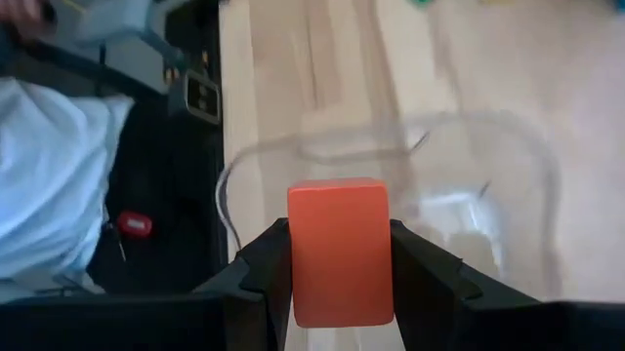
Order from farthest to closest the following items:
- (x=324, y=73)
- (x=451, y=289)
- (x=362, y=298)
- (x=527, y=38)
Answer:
(x=324, y=73) > (x=527, y=38) > (x=362, y=298) > (x=451, y=289)

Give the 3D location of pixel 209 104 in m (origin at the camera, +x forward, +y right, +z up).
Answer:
(0.328, -0.110, 0.075)

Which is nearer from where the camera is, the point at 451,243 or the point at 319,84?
the point at 451,243

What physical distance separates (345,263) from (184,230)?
28.7cm

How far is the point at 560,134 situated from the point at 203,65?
1.170 feet

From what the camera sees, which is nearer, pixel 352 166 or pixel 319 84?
pixel 352 166

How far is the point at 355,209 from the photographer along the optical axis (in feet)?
0.30

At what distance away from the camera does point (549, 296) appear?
0.20 metres

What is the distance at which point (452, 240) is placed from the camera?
22.4 centimetres

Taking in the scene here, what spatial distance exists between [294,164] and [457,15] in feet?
0.61

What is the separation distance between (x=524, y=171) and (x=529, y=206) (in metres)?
0.02

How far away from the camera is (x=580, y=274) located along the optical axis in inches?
7.50

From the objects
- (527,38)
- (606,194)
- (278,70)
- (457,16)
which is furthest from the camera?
(278,70)

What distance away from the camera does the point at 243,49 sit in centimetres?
35.7

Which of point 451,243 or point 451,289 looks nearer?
point 451,289

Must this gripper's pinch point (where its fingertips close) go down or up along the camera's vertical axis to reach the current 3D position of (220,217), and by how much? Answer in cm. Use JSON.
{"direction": "down", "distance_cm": 2.3}

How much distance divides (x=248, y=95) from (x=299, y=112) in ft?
0.23

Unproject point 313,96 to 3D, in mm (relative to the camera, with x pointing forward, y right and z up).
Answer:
(302, -2, 77)

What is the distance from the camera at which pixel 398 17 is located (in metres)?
0.28

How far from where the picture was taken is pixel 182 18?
421 mm

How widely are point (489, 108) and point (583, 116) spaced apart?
0.06 meters

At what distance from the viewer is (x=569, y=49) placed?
0.22 metres

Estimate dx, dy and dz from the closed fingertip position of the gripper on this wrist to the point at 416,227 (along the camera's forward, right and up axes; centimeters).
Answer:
(12.7, 6.5, -2.0)

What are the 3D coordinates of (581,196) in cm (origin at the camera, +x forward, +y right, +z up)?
(19.8, 16.8, -1.3)

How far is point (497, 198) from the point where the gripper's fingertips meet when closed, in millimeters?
159

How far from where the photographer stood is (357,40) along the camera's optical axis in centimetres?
29.4

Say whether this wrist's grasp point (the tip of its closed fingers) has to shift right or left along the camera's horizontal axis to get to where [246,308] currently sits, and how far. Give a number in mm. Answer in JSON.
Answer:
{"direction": "left", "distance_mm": 21}
